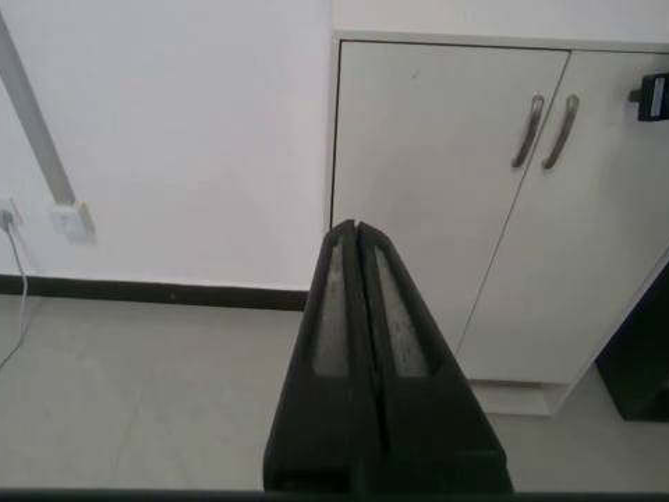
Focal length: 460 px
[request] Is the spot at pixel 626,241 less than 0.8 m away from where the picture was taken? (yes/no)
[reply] yes
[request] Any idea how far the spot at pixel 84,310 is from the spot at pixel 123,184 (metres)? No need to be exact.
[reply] about 0.36 m
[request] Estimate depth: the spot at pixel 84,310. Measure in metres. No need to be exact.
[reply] about 1.03 m
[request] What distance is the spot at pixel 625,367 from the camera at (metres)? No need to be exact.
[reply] about 0.88 m
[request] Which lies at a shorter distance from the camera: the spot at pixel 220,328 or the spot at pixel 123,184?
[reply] the spot at pixel 123,184
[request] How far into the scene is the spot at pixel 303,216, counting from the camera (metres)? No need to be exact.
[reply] about 0.89 m
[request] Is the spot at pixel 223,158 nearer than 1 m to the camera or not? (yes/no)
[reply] yes
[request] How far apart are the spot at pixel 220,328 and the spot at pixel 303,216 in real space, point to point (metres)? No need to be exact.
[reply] about 0.33 m
